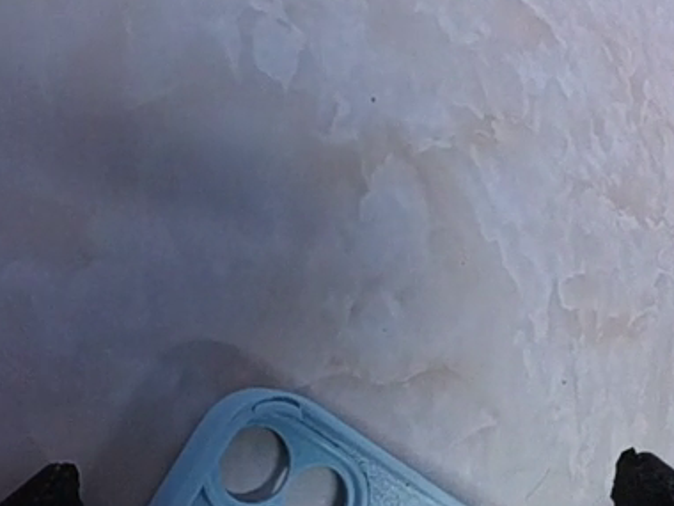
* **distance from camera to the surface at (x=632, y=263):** 9 in
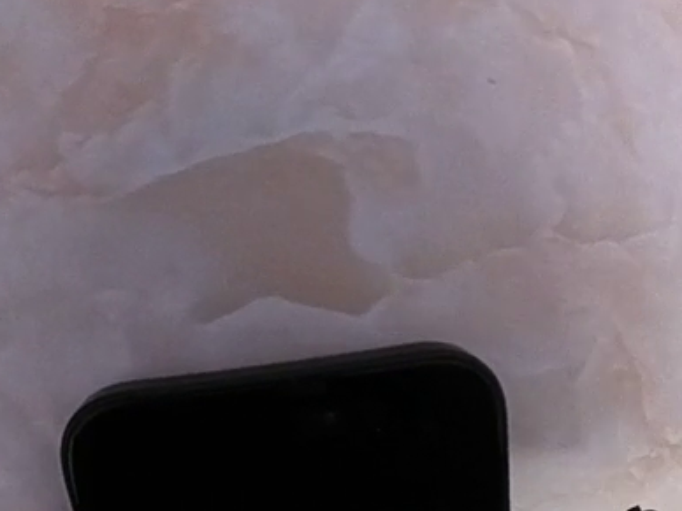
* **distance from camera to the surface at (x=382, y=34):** 4 in
